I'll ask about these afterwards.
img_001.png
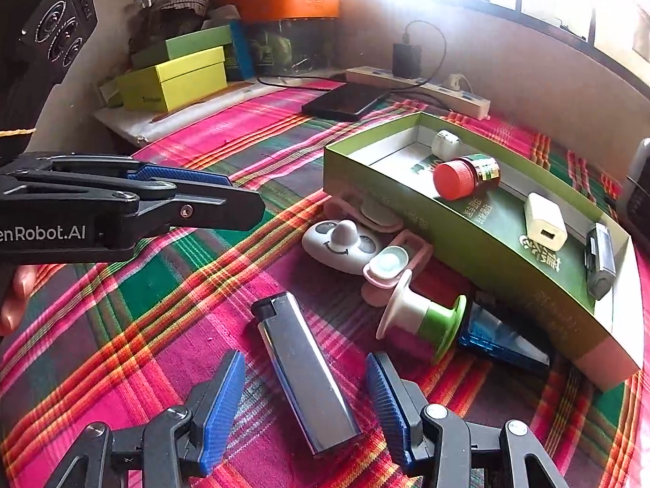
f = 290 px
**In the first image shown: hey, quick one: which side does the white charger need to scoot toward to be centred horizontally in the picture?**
left

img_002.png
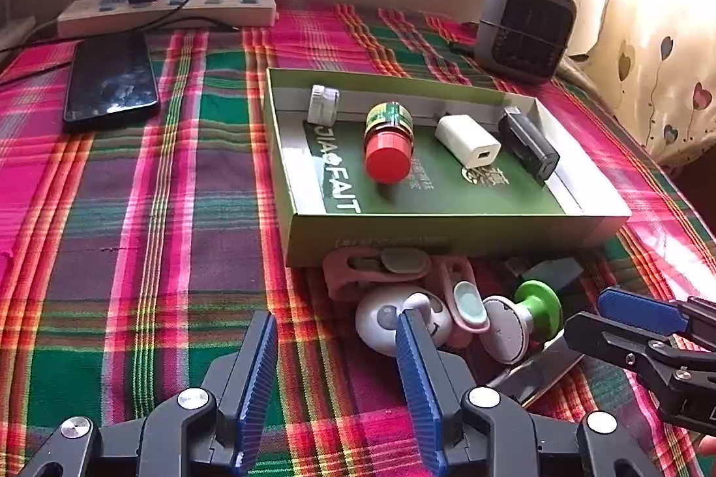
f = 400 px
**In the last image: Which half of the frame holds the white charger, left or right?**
right

